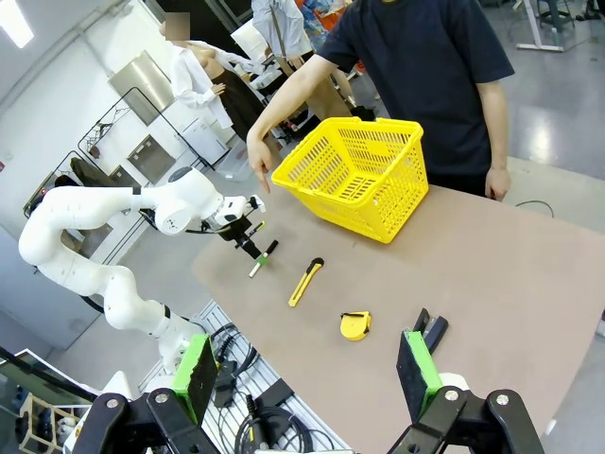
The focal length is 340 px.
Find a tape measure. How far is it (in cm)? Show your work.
Location: (354, 322)
Edges: (355, 312), (355, 340)
Size in pixels = 340 - 312 = 28 px
Actual size ≈ 5.8 cm
Depth = focal length · actual size / size in pixels = 340 · 5.8 / 28 = 70.4 cm
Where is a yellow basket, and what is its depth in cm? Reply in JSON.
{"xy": [355, 170], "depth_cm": 101.3}
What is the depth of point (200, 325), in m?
1.184
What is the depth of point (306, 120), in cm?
319.9
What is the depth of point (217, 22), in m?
3.995
